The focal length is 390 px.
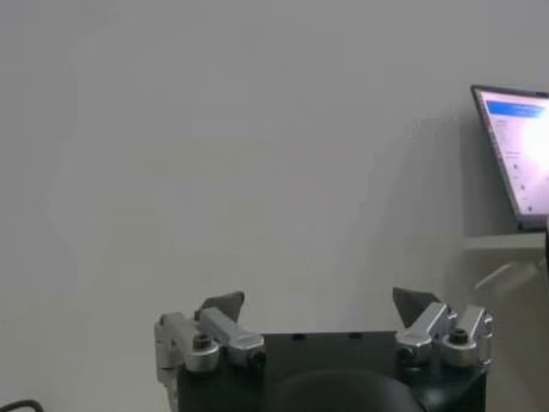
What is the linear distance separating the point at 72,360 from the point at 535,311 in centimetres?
68.0

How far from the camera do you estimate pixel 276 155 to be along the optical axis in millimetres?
572

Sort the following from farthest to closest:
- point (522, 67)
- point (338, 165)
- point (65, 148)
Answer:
point (522, 67) → point (338, 165) → point (65, 148)

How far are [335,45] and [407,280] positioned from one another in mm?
375

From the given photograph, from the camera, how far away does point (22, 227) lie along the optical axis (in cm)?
50.8

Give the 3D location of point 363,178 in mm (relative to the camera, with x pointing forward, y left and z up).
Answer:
(589, -136, 41)

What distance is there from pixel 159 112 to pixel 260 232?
21.2 cm

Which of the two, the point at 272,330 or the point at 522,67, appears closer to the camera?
the point at 272,330

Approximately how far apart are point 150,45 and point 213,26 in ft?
0.30

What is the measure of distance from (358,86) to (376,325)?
36.3cm

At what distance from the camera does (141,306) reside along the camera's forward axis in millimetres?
519

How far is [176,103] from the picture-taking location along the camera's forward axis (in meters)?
0.56

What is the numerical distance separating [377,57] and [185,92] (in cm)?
30.2

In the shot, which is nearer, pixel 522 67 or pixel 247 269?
pixel 247 269

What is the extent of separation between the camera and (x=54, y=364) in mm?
497

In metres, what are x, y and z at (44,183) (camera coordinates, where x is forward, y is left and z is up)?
(0.517, 0.286, 0.028)

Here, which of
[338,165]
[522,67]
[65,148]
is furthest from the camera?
[522,67]

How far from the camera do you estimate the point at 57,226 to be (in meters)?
0.51

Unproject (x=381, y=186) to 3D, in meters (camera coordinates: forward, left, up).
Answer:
(0.592, -0.164, 0.029)

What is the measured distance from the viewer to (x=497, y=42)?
0.66m

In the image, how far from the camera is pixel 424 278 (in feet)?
1.92

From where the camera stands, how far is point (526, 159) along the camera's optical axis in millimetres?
558
